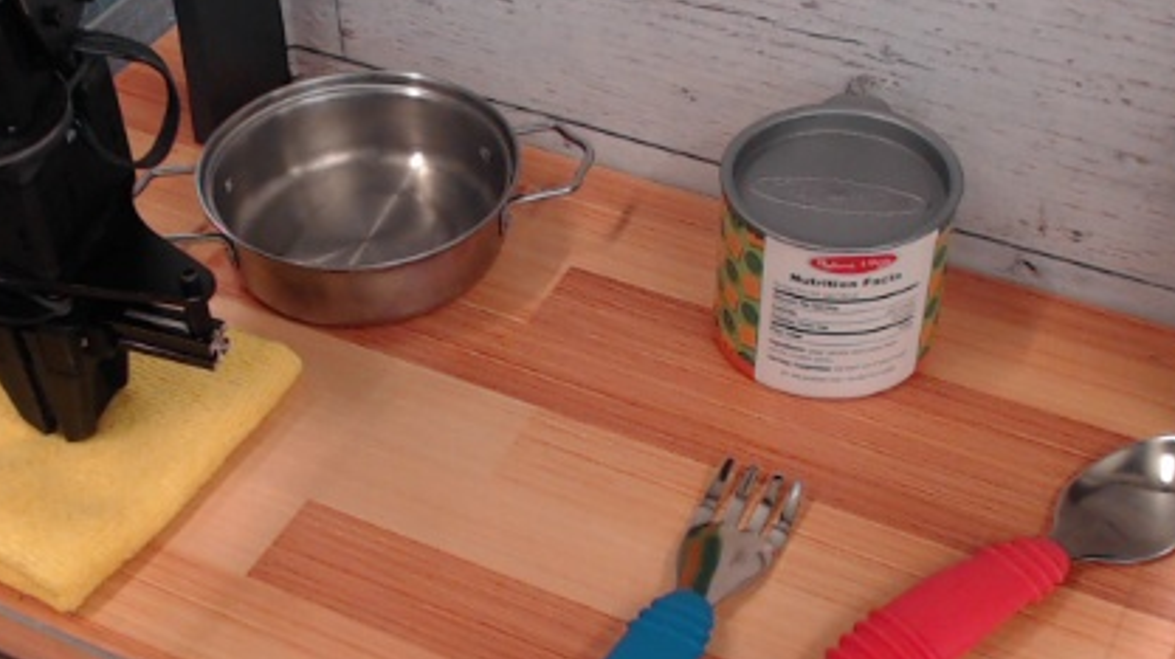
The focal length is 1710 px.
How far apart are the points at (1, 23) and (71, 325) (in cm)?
9.2
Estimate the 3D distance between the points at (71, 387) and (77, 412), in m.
0.013
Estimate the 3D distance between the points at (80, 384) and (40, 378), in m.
0.024
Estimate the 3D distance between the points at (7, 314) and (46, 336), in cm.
1.4
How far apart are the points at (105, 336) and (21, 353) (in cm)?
2.8
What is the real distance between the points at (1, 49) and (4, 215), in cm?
5.2
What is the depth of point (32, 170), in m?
0.414
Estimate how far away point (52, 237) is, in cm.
43.1
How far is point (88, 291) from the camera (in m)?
0.451
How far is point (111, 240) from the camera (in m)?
0.447
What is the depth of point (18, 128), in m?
0.403
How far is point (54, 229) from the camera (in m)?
0.431
